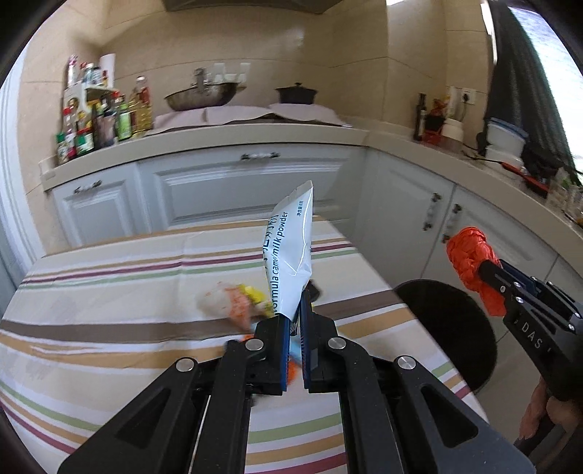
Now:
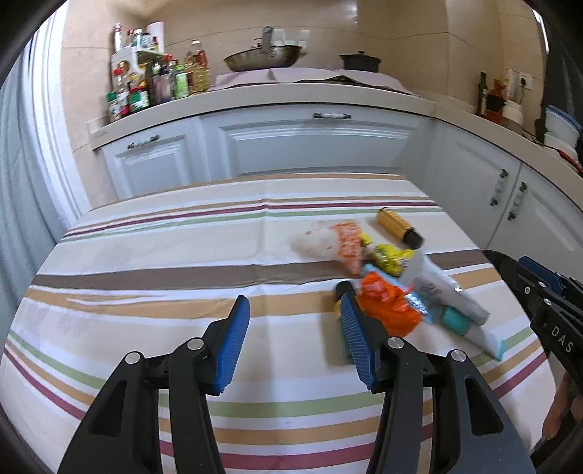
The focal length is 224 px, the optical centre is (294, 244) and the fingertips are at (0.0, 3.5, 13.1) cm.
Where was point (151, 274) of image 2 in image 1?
[92, 328]
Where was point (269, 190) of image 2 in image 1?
[188, 245]
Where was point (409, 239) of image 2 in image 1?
[305, 292]
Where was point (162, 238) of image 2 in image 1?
[99, 294]
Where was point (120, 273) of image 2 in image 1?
[70, 326]
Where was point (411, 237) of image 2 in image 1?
[307, 289]
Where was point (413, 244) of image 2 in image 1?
[308, 298]
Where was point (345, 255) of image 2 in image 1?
[236, 315]
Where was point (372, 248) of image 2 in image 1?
[262, 306]
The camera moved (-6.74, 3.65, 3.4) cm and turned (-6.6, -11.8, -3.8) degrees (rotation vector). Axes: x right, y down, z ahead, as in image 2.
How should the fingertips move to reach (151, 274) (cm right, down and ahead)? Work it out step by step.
Same point in image 1: (92, 328)
Lens distortion: too large to triangulate
Estimated depth ≈ 22.0 cm
Right of the camera ≈ -16.8 cm
Down from the camera ≈ 3.4 cm
From the fingertips = (right, down, depth) - fingertips = (-16.8, 3.4, 22.0) - (0.0, 3.5, 13.1) = (-16.8, -0.1, 8.9) cm
Between the fingers? no
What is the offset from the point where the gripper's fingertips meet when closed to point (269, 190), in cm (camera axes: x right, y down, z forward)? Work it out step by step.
Same point in image 1: (188, 245)
Lens distortion: too large to triangulate
Estimated depth ≈ 36.4 cm
Right of the camera ≈ -4.3 cm
Down from the camera ≈ -9.0 cm
From the fingertips = (right, down, depth) - fingertips = (-4.3, -9.0, 36.4) - (0.0, 3.5, 13.1) = (-4.3, -12.5, 23.3) cm
Between the fingers? no
